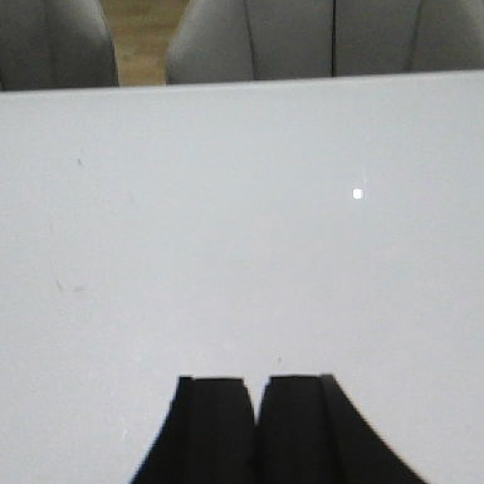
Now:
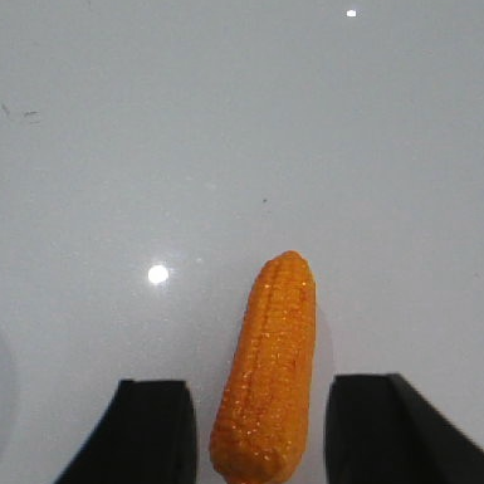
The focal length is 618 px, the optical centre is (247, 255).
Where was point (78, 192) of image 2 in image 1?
[121, 357]
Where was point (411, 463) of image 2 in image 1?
on the gripper
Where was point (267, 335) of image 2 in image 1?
hidden
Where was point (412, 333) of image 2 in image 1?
hidden
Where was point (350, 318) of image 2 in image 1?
hidden
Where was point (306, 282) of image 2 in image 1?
hidden
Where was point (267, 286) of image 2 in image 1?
hidden
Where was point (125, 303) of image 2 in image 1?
hidden
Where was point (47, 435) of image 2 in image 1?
out of view
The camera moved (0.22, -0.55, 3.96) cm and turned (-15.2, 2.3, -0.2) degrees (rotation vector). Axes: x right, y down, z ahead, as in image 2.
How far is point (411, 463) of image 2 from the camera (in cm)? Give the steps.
Same point in image 1: it moves with the camera, so can't triangulate
Estimated depth ≈ 9.1 cm
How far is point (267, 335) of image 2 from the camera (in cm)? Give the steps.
Same point in image 1: hidden, so can't triangulate
Estimated depth ≈ 31.4 cm
